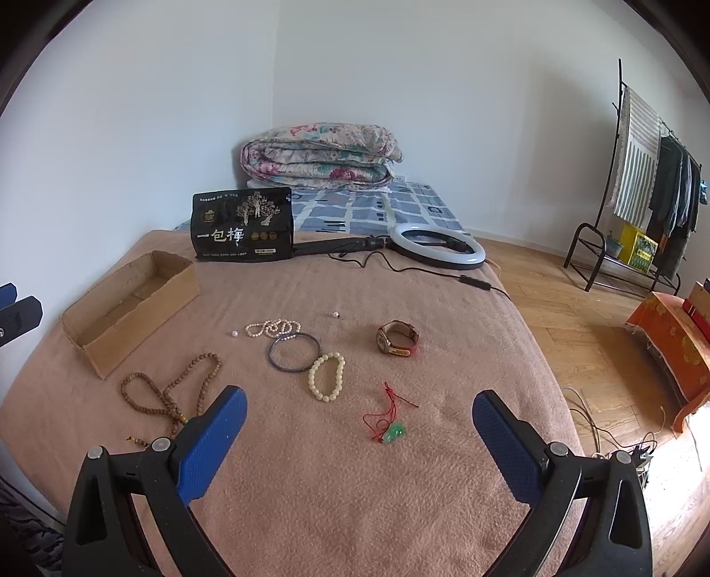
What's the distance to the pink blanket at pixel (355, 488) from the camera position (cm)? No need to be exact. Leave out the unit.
22
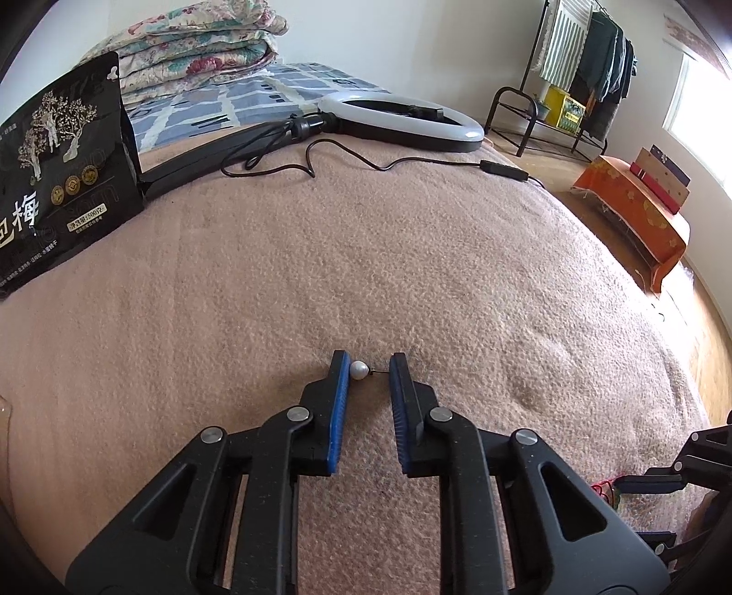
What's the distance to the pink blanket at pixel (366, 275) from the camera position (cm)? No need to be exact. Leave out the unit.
16
